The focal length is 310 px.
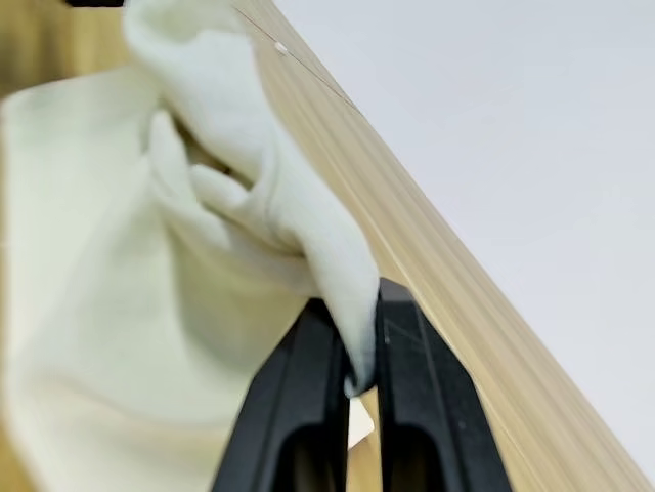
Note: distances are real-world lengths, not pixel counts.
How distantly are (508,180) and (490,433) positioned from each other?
1.855 feet

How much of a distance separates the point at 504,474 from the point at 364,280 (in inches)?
1.59

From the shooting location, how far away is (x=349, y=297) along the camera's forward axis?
66 millimetres

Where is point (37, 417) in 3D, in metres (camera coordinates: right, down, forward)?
(-0.133, 0.070, 0.138)

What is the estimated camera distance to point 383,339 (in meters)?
0.062

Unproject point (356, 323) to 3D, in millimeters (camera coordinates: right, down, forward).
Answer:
(5, 13, 65)

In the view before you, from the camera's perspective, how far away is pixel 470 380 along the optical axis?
2.33 inches

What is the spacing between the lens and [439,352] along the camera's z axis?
0.060m

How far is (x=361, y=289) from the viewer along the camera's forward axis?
6.7cm

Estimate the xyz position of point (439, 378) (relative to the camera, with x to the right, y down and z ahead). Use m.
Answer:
(0.020, 0.022, 0.058)

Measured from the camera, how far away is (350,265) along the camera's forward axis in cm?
6.8

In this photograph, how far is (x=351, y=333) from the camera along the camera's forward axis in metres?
0.065

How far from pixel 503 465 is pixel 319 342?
37 mm

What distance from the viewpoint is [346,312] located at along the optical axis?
2.58 inches

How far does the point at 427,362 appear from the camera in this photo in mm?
59
